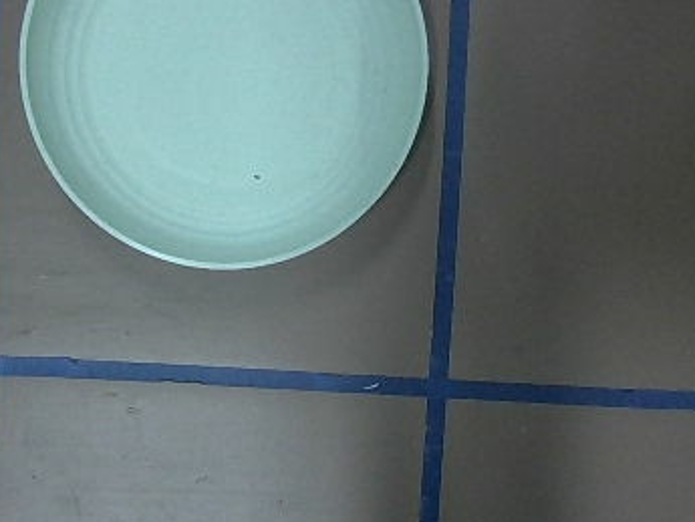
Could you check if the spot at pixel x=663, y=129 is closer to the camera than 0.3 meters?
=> No
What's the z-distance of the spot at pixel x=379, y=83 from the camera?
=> 0.48 meters
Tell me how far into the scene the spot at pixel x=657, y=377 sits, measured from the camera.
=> 0.49 meters
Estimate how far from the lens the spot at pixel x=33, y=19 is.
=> 0.45 meters
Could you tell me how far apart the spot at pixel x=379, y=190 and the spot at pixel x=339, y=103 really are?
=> 0.05 meters
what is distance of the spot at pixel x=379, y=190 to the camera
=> 0.46 meters
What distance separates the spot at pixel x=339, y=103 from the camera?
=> 0.48 meters
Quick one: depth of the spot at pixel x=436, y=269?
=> 0.49 meters
